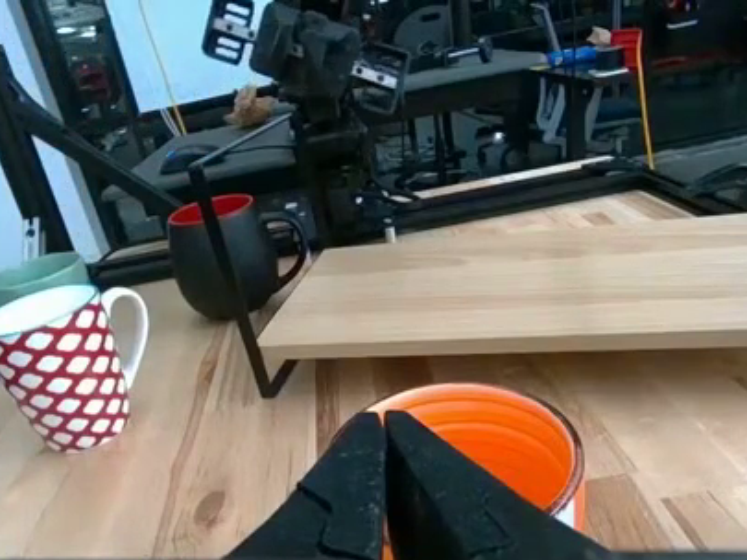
Sliding the orange mug at x=493, y=422 straight sideways in the image until it meets the red-lined mug at x=47, y=338, which direction would it travel: left or right?
left
If the picture were rotated 90 degrees clockwise, would the orange mug at x=493, y=422 appear above or below the red-lined mug at x=47, y=338?
below
If the red-lined mug at x=47, y=338 and the orange mug at x=493, y=422 swapped places, would the red-lined mug at x=47, y=338 look bigger to the camera afterward?
yes
Would the red-lined mug at x=47, y=338 take up less of the picture if it were relocated to the orange mug at x=493, y=422's position?
no
